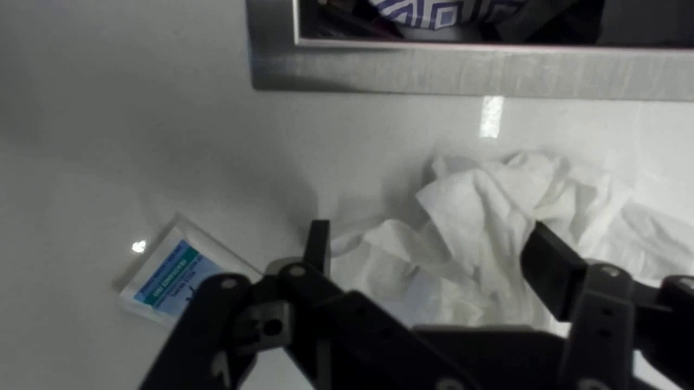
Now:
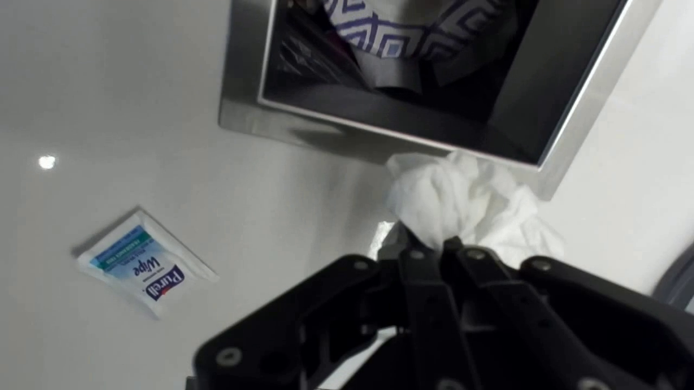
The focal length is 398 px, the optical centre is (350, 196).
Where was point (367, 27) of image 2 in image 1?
[413, 0]
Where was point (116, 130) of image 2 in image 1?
[135, 119]
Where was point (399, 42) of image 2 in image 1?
[452, 8]
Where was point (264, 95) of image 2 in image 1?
[302, 35]
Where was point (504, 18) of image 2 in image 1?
out of view
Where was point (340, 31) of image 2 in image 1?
[383, 10]
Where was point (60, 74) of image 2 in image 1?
[62, 60]
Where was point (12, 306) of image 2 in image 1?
[62, 368]
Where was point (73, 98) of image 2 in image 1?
[81, 88]
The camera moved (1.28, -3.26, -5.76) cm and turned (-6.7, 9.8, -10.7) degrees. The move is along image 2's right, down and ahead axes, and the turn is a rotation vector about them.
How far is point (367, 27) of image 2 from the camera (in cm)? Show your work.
Same point in image 1: (413, 0)
Lens distortion: small
Corrected for the turn = (413, 0) rotated by (6.7, -9.8, 10.7) degrees = (388, -47)
Shift in y = -47 - 27 = -74 px
Pixels from centre = -47 - 196 = -243 px
Depth = (focal length * move down - pixels from centre * move ahead) / shift = (398 * (-3.26) - (-243) * (-5.76)) / (-74) = (-1297.48 - 1399.68) / (-74) = -2697.16 / (-74) = 36.4 cm
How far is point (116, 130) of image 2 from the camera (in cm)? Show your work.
Same point in image 1: (135, 119)
Lens distortion: small
Corrected for the turn = (135, 119) rotated by (6.7, -9.8, 10.7) degrees = (53, 5)
Shift in y = 5 - 130 = -125 px
Pixels from centre = 5 - 196 = -191 px
Depth = (focal length * move down - pixels from centre * move ahead) / shift = (398 * (-3.26) - (-191) * (-5.76)) / (-125) = (-1297.48 - 1100.16) / (-125) = -2397.64 / (-125) = 19.2 cm
